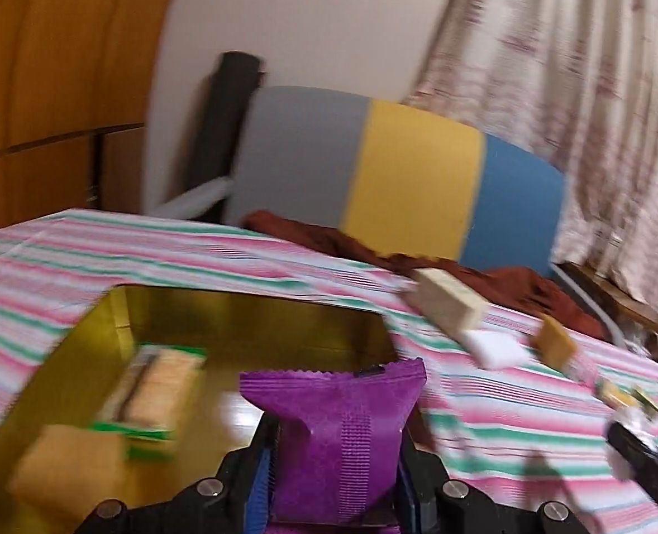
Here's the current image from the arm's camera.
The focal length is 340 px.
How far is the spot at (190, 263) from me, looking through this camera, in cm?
46.1cm.
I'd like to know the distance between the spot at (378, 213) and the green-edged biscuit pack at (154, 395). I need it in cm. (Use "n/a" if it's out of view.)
90.9cm.
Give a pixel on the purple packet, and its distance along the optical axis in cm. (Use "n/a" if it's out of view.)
(339, 439), 8.1cm
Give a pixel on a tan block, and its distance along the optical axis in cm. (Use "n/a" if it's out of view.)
(64, 467), 12.5cm
